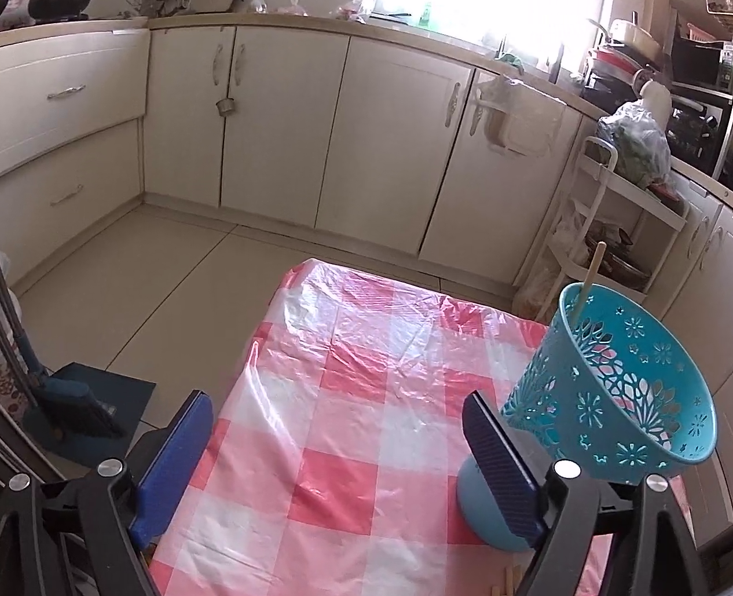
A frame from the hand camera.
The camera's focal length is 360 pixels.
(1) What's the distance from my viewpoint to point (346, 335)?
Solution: It's roughly 12.9 in from the lens.
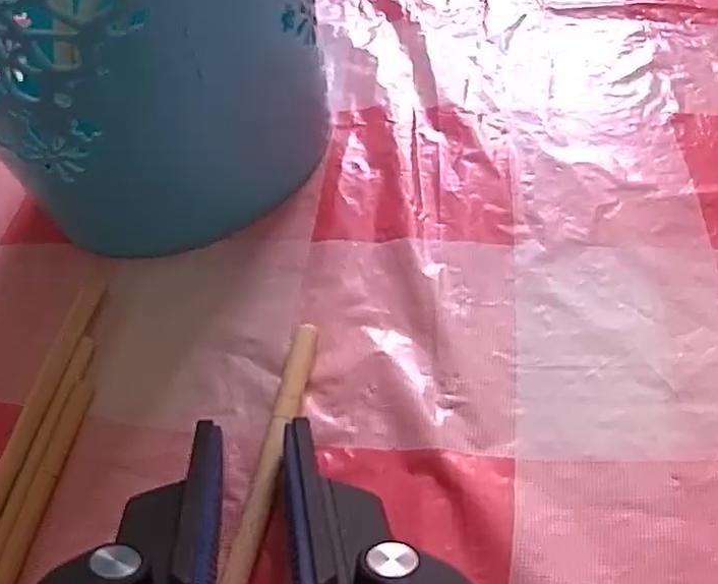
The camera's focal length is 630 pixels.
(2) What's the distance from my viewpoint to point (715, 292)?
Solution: It's roughly 5.4 in from the lens.
